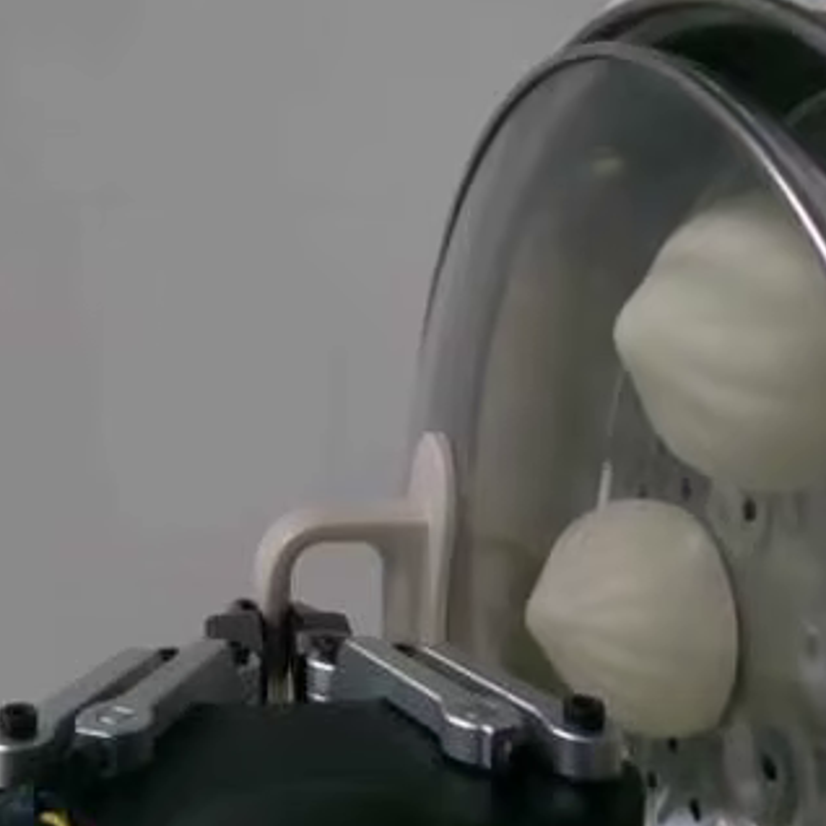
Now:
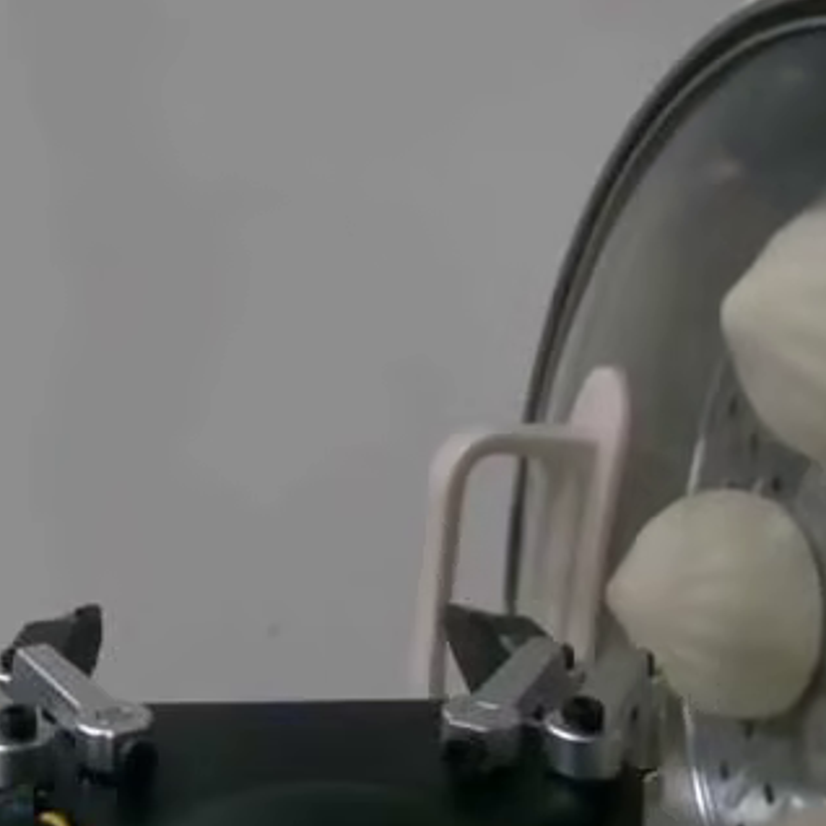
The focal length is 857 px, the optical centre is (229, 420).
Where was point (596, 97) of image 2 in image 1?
[492, 69]
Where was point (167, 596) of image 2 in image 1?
[92, 621]
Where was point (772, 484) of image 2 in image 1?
[683, 492]
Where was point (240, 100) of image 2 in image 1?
[124, 95]
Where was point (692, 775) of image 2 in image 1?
hidden
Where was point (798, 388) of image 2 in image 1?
[696, 413]
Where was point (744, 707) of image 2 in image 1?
[668, 726]
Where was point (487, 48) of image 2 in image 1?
[377, 24]
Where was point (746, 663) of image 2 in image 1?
[665, 688]
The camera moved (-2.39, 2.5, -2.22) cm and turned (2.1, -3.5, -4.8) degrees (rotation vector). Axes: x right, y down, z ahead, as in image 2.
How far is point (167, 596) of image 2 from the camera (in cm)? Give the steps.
Same point in image 1: (92, 621)
Lens distortion: small
With the camera's turn undone = (92, 621) rotated by (-2.1, 3.5, 4.8) degrees = (127, 643)
Shift in y = 643 - 596 = 47 px
Pixels from centre = 643 - 420 = 223 px
Depth = (focal length · move down - pixels from centre · move ahead) / shift = (857 · 2.5 - 223 · (-2.22)) / 47 = (2142.5 - (-495.06)) / 47 = 2637.56 / 47 = 56.1 cm
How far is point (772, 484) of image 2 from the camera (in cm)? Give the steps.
Same point in image 1: (683, 492)
Lens distortion: small
With the camera's turn undone = (683, 492) rotated by (-2.1, 3.5, 4.8) degrees = (745, 568)
Shift in y = 568 - 484 = 84 px
Pixels from centre = 568 - 420 = 148 px
Depth = (focal length · move down - pixels from centre · move ahead) / shift = (857 · 2.5 - 148 · (-2.22)) / 84 = (2142.5 - (-328.56)) / 84 = 2471.06 / 84 = 29.4 cm
